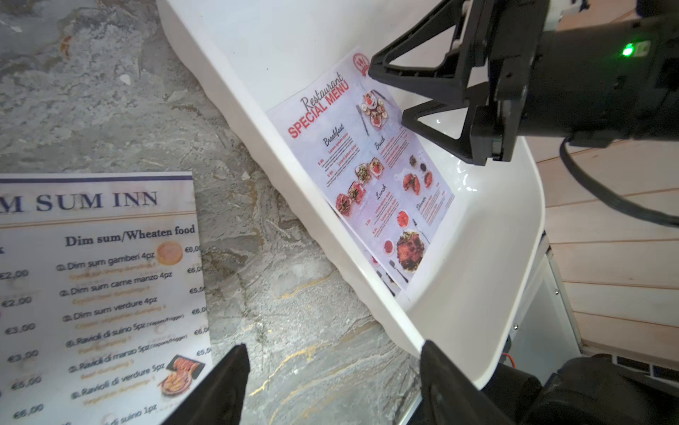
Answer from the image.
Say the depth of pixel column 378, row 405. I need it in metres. 0.217 m
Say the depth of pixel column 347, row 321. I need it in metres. 0.208 m
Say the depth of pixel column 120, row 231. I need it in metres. 0.136 m
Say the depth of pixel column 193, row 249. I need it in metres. 0.153 m
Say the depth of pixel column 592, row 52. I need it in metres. 0.128 m
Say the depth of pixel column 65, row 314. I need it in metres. 0.122 m
